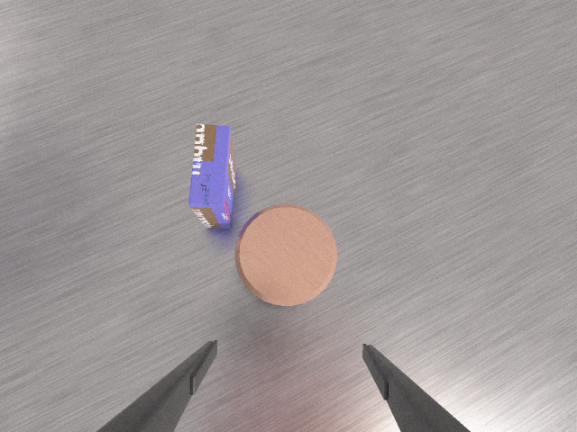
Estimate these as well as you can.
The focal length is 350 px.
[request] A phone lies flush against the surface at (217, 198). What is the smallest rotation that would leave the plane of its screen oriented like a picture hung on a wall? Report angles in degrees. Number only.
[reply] 90
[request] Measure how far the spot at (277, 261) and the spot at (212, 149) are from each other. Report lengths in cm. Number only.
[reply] 10.1
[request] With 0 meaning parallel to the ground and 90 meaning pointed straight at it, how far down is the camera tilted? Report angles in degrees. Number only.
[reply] 76
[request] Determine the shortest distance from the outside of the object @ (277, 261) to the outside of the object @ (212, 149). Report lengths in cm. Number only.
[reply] 1.2
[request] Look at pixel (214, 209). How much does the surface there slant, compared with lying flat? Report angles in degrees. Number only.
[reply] 89
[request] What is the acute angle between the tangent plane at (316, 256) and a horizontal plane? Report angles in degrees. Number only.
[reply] 0
